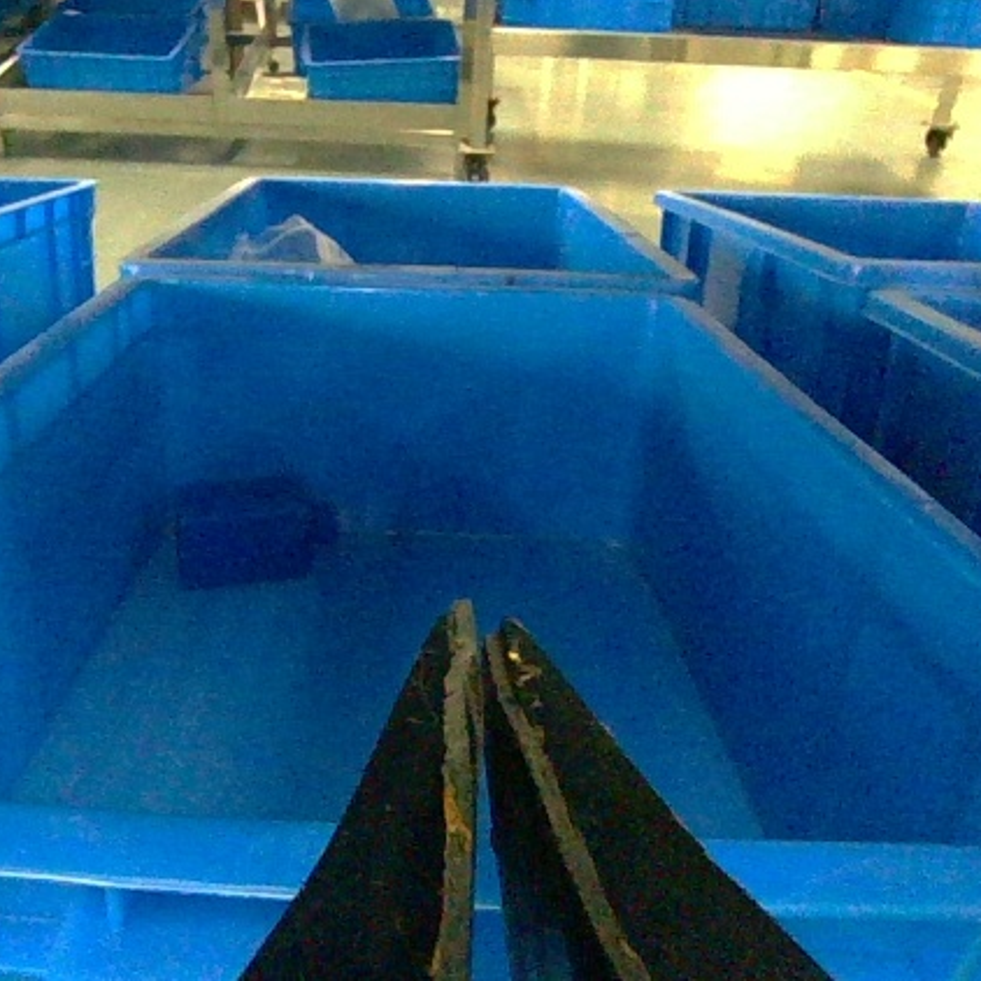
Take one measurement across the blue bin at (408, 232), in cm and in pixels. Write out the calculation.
Actual size ≈ 34.3 cm
Endpoints: (177, 223), (648, 242)
Size in the image = √((648 − 177)² + (242 − 223)²) = 471 px
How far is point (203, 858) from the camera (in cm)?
14.4
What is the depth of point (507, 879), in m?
0.09
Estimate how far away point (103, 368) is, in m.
0.46
